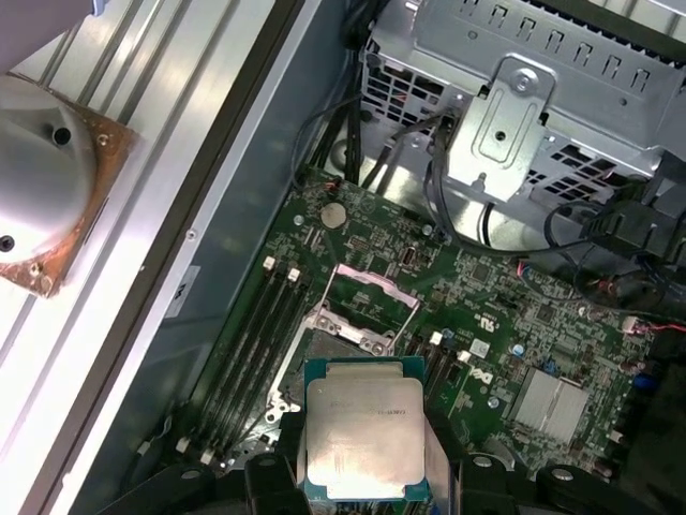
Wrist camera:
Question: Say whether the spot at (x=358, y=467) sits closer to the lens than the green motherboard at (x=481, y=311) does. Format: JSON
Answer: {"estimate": true}

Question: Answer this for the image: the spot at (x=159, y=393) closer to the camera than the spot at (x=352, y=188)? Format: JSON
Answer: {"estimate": true}

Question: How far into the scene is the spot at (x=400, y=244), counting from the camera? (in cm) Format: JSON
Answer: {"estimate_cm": 33.2}

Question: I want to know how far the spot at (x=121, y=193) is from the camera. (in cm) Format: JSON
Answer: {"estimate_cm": 35.8}

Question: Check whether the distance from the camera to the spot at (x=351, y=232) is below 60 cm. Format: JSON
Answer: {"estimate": true}

